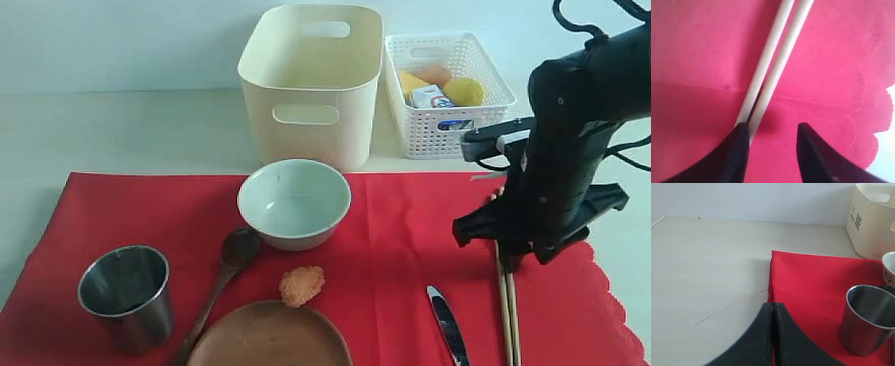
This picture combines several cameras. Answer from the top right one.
**Question:** I need the offset from my fingertips to the chopsticks seen at x=768, y=57 along my own left/right, up/down and forward/back axes.
**Answer:** Left: 0.4 cm, up: 4.8 cm, forward: 1.6 cm.

